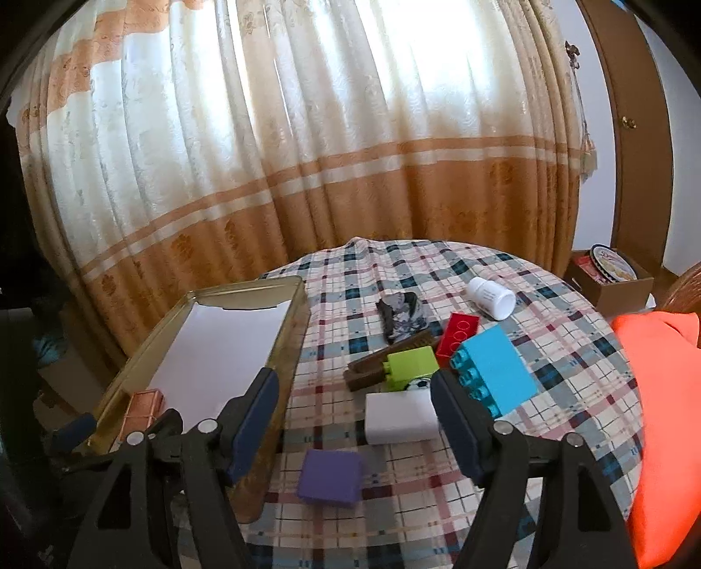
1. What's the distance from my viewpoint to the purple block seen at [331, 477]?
14.9 cm
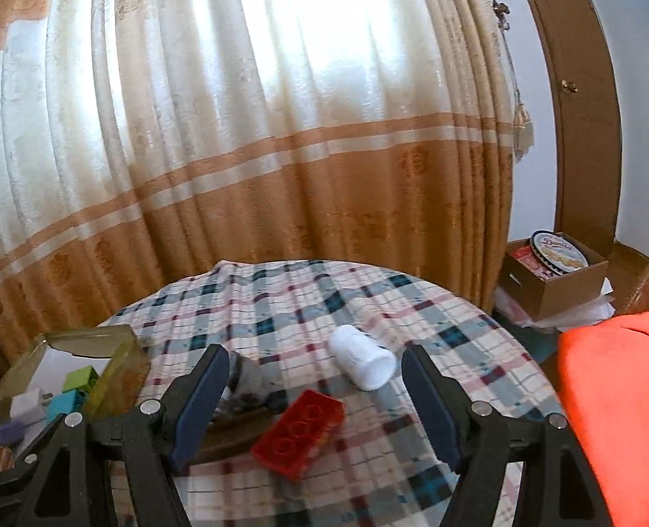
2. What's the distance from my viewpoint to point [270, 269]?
41.2 cm
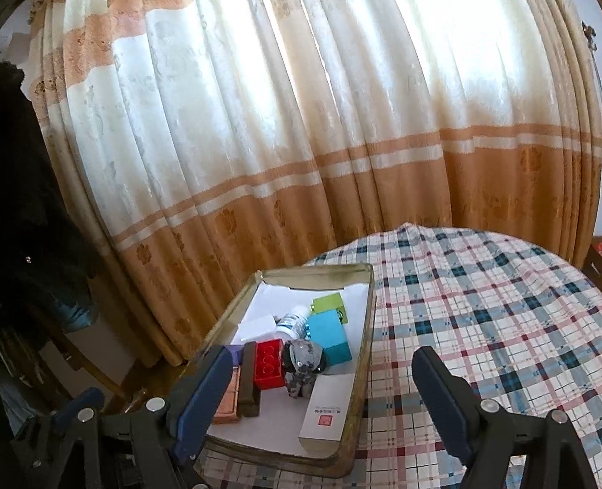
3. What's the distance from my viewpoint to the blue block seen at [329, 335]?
28.9 cm
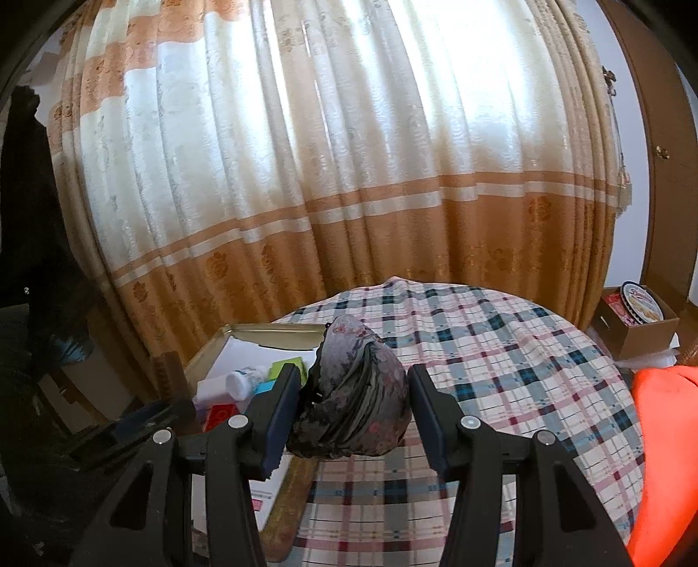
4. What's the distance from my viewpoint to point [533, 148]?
52.2 cm
